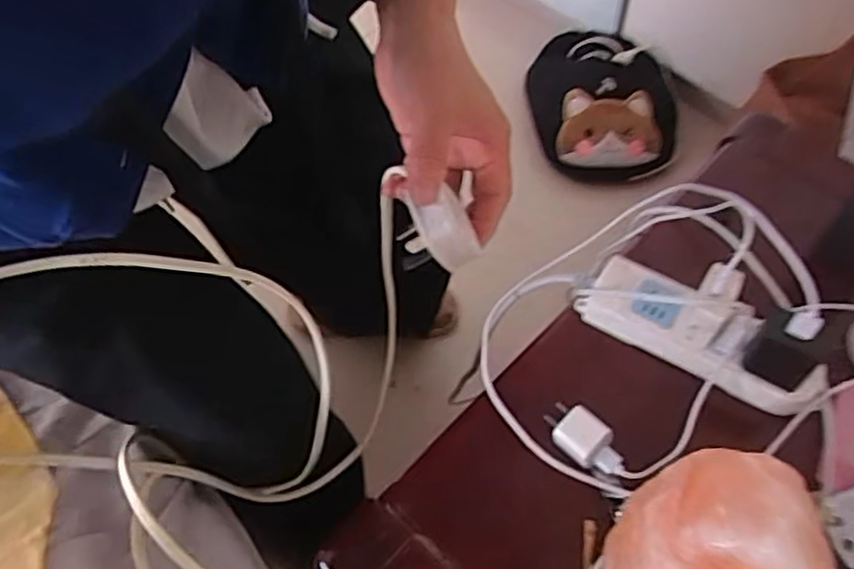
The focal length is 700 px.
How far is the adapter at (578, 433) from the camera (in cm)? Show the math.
Opposite edges: (545, 414), (616, 473)
True span ~ 6.6 cm
Span in the image = sqrt((616 - 545)**2 + (473 - 414)**2) = 92 px
Depth = focal length * true span / span in the image = 700 * 6.6 / 92 = 50.2 cm
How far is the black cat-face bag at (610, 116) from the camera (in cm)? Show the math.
Opposite edges: (599, 31), (599, 183)
True span ~ 29.8 cm
Span in the image = 183 - 31 = 152 px
Depth = focal length * true span / span in the image = 700 * 29.8 / 152 = 137.2 cm
